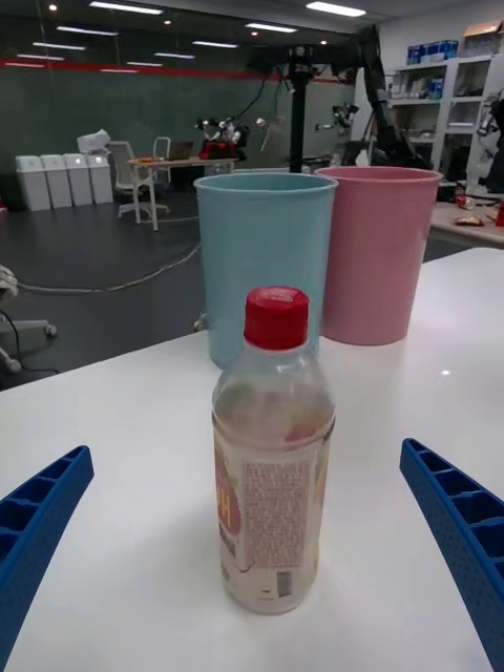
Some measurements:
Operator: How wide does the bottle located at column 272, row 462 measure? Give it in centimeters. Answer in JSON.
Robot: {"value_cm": 6.2}
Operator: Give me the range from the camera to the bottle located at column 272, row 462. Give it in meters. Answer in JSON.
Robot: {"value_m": 0.205}
